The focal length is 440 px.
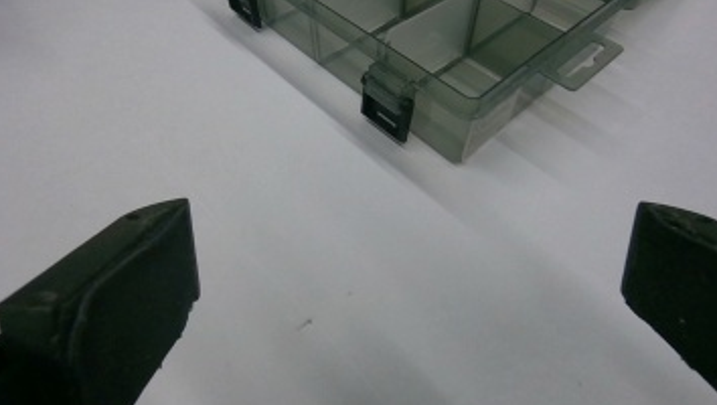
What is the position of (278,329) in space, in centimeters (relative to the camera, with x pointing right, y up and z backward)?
(-2.8, -4.4, -15.7)

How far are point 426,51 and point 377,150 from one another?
0.05m

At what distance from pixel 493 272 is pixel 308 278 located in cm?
7.0

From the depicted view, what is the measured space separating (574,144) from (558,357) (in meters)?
0.10

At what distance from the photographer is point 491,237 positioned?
17.6 centimetres

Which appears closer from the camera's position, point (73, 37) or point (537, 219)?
point (537, 219)

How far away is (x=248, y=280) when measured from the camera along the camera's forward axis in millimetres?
167

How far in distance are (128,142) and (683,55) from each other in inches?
11.64

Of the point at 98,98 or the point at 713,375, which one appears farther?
the point at 98,98

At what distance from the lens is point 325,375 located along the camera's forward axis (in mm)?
148

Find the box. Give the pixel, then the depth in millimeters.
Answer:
(450, 17), 202 millimeters

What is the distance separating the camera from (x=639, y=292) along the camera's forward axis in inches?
3.28

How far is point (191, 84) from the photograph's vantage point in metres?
0.23

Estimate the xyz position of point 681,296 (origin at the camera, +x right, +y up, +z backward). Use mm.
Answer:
(56, -16, -75)

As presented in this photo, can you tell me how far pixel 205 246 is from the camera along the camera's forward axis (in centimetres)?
17.5

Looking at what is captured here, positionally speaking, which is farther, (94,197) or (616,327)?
(94,197)

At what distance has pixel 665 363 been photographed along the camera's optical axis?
147 millimetres

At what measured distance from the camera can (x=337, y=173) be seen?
0.640ft
